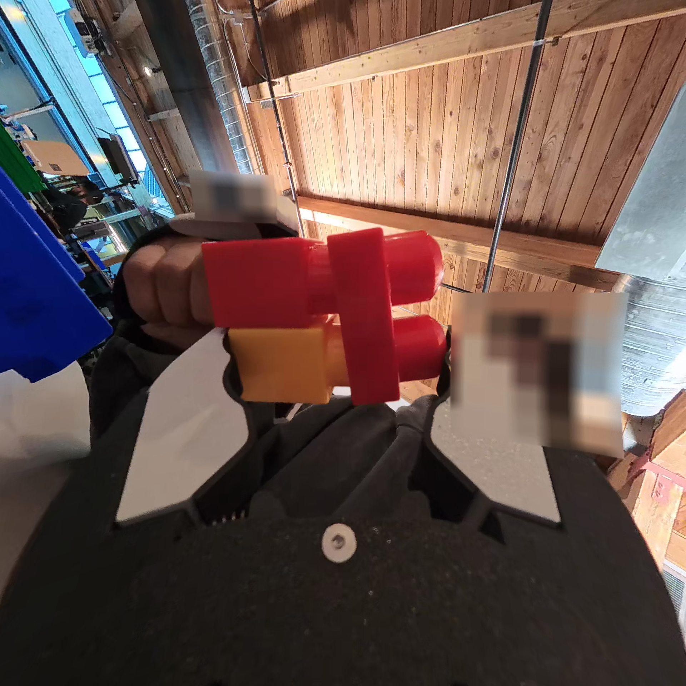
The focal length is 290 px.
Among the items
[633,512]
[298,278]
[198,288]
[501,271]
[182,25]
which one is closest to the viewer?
[298,278]

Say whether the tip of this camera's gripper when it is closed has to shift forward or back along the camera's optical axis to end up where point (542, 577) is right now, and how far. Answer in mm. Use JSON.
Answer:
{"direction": "back", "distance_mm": 98}

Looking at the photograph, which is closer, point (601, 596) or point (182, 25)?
point (601, 596)

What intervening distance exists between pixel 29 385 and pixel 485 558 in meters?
0.458

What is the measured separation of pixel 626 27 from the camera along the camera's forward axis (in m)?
1.466

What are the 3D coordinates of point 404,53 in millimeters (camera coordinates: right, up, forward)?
(415, 1964, 1949)

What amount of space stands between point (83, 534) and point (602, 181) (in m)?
2.681

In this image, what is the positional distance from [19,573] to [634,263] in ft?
6.298

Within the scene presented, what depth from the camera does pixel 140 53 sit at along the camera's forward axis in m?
4.418

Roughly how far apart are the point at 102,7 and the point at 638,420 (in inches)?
325.60

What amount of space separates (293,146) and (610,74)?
10.476ft

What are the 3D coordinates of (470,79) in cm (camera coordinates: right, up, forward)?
(90.2, 186.1, 203.2)

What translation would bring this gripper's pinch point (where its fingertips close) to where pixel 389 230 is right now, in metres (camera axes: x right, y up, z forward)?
(0.454, 1.087, 2.673)

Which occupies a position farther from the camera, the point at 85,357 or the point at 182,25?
the point at 182,25

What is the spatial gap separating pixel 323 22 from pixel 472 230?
2.321 meters

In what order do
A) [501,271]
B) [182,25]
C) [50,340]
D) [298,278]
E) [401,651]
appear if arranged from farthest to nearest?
[182,25] > [501,271] > [50,340] > [298,278] > [401,651]

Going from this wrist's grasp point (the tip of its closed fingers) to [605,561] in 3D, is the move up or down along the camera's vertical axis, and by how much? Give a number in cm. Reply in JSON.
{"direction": "down", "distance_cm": 4.8}

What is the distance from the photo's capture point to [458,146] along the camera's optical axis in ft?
7.592

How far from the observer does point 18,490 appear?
0.206 meters

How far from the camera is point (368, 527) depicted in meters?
0.051

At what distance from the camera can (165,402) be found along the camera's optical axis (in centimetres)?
8.2

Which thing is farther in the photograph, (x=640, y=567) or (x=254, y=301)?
(x=254, y=301)

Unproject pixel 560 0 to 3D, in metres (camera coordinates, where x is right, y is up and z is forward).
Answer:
(1.060, 1.674, 1.405)

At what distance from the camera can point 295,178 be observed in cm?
403.8

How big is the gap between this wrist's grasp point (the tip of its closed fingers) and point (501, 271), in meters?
2.941

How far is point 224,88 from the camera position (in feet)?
9.798

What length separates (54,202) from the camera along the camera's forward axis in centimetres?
232.5
